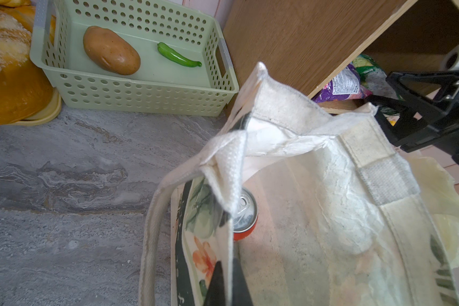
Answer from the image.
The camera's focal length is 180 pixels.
Q1. Hauling the green pepper located at 179,57 over to the potato, which side of the green pepper located at 179,57 is the leading side, left or right?
A1. Left

Q2. Would light from a torch held at the potato have to travel right or left across the picture to reach the green pepper located at 179,57?
A2. Right

